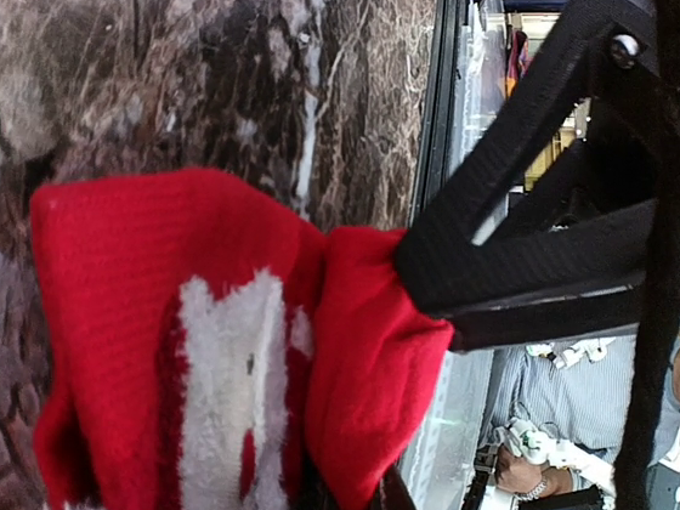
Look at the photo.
What's the depth of the point at (309,75) in this frame (inches)?
3.5 inches

How far is the point at (248,28) from me, looking through this camera (inches)?
2.7 inches

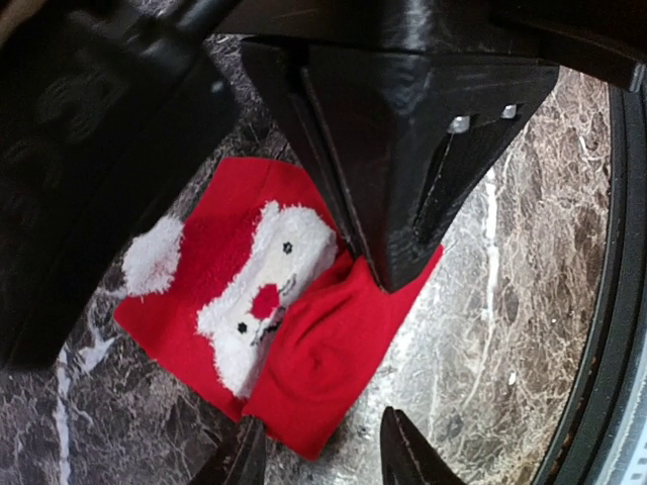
What's the depth of the point at (112,160) in this frame (inches)?
1.1 inches

How far is the point at (193,249) from me, looking through this camera (inches)?
4.6 inches

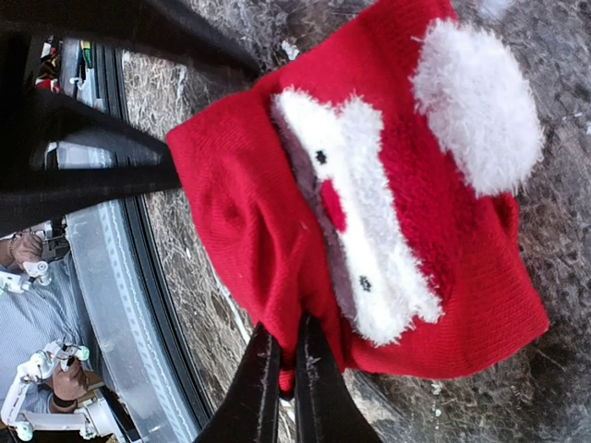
What's the depth of the point at (186,35) in this frame (inches)?
2.5 inches

How far is the point at (54,168) from me, looking through this camera (inches)?
3.0 inches

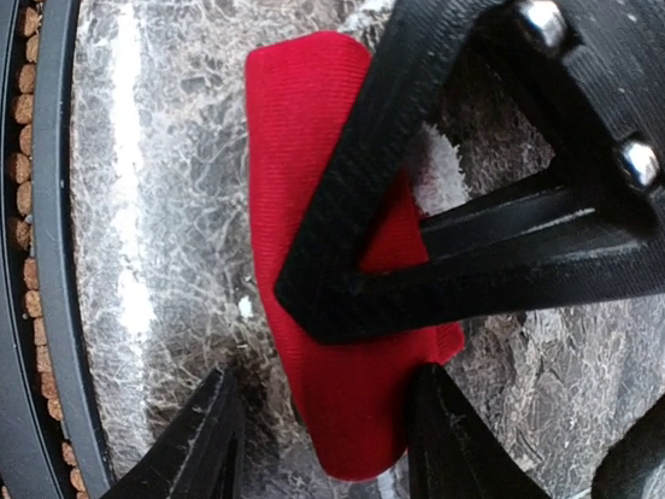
What's the depth of the point at (41,212) in this frame (inches)?
3.3 inches

How far is the point at (540,338) from me, looking through this camera (inches)?
4.6 inches

